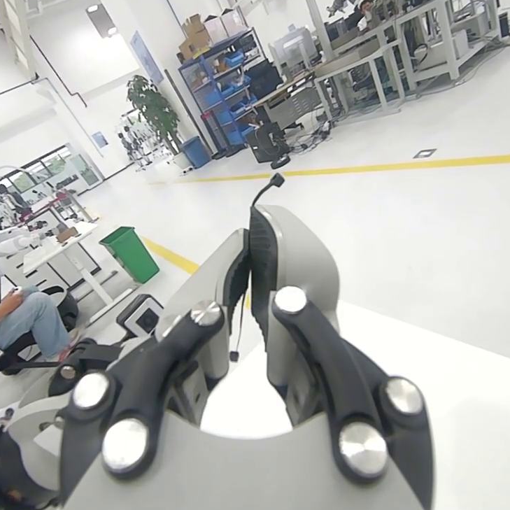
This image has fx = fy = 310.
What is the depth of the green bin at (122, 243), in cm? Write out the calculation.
Real size: about 49.6 cm
Opposite edges: (112, 231), (154, 275)
Apparent size = sqrt((154 - 112)^2 + (275 - 231)^2) = 61 px
Depth = focal length * real size / apparent size = 310 * 49.6 / 61 = 252.1 cm
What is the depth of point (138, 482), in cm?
5.5
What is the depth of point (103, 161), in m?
6.911
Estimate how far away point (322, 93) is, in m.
3.901
